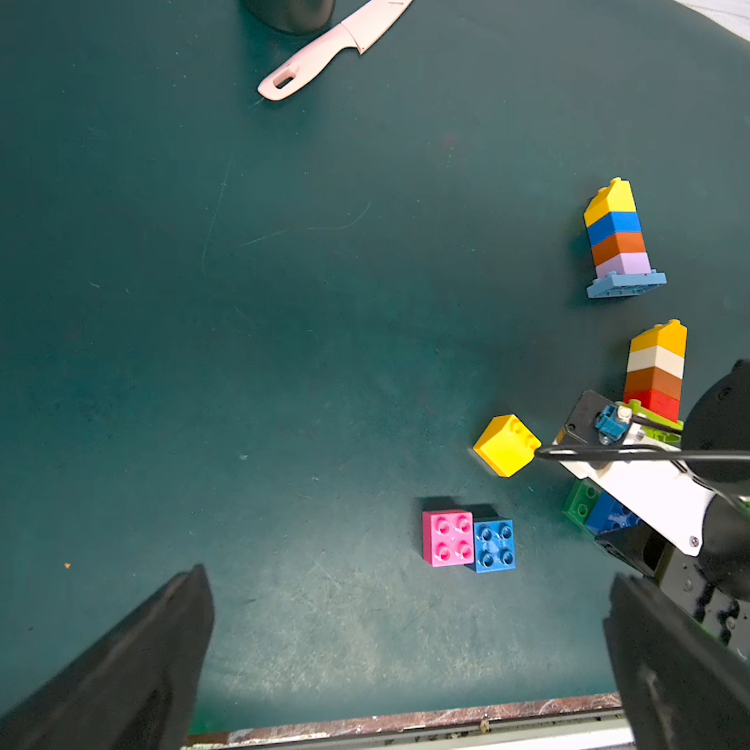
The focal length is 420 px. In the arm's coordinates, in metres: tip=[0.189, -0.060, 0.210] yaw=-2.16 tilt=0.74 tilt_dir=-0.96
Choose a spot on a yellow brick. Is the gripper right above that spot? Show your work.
Yellow brick: pixel (506, 446)
Spot straight below the gripper: (318, 510)
Gap right in the image ≈ 0.130 m
Gap up in the image ≈ 0.040 m
Image right, in the arm's axes = (cos(yaw), sin(yaw)) = (cos(-2.16), sin(-2.16)) = (-0.556, -0.831)
Image up, in the arm's axes = (-sin(yaw), cos(yaw)) = (0.831, -0.556)
Move = gap right * image right + gap up * image up = 0.130 * (-0.556, -0.831) + 0.040 * (0.831, -0.556) = (-0.039, -0.130) m
New position = tip + move = (0.189, -0.060) + (-0.039, -0.130) = (0.150, -0.190) m
Distance to move = sqrt((-0.039)^2 + (-0.130)^2) = 0.136 m
Lined up (within 0.02 m)? 0.136 >= 0.02, so no
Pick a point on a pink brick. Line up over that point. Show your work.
Pink brick: pixel (447, 529)
Spot straight below the gripper: (318, 510)
Gap right in the image ≈ 0.087 m
Gap up in the image ≈ -0.013 m
Image right, in the arm's axes = (cos(yaw), sin(yaw)) = (cos(-2.16), sin(-2.16)) = (-0.556, -0.831)
Image up, in the arm's axes = (-sin(yaw), cos(yaw)) = (0.831, -0.556)
Move = gap right * image right + gap up * image up = 0.087 * (-0.556, -0.831) + (-0.013) * (0.831, -0.556) = (-0.059, -0.065) m
New position = tip + move = (0.189, -0.060) + (-0.059, -0.065) = (0.130, -0.125) m
Distance to move = sqrt((-0.059)^2 + (-0.065)^2) = 0.088 m
Lined up before the move (within 0.02 m)? 0.088 >= 0.02, so no
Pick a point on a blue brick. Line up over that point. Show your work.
Blue brick: pixel (494, 532)
Spot straight below the gripper: (318, 510)
Gap right in the image ≈ 0.125 m
Gap up in the image ≈ -0.018 m
Image right, in the arm's axes = (cos(yaw), sin(yaw)) = (cos(-2.16), sin(-2.16)) = (-0.556, -0.831)
Image up, in the arm's axes = (-sin(yaw), cos(yaw)) = (0.831, -0.556)
Move = gap right * image right + gap up * image up = 0.125 * (-0.556, -0.831) + (-0.018) * (0.831, -0.556) = (-0.084, -0.094) m
New position = tip + move = (0.189, -0.060) + (-0.084, -0.094) = (0.105, -0.154) m
Distance to move = sqrt((-0.084)^2 + (-0.094)^2) = 0.126 m
Lined up before the move (within 0.02 m)? 0.126 >= 0.02, so no
